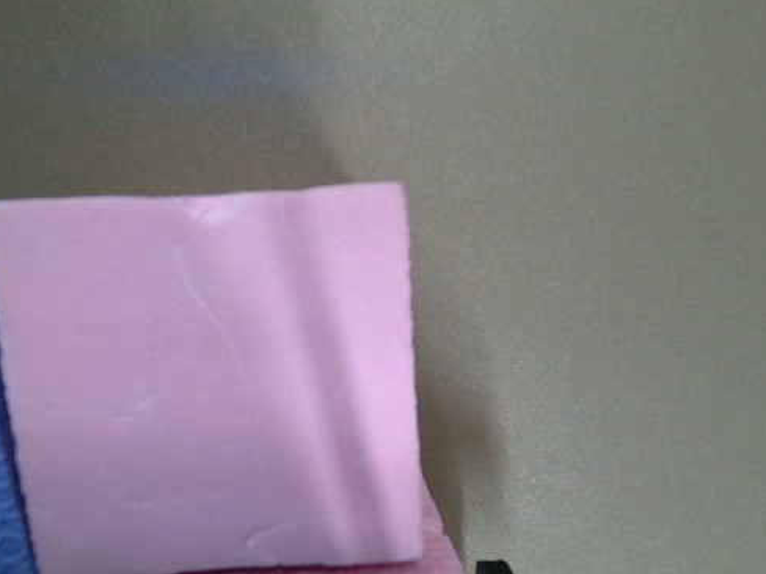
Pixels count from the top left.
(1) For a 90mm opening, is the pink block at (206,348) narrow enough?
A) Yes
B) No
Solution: A)
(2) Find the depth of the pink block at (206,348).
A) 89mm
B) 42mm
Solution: A)
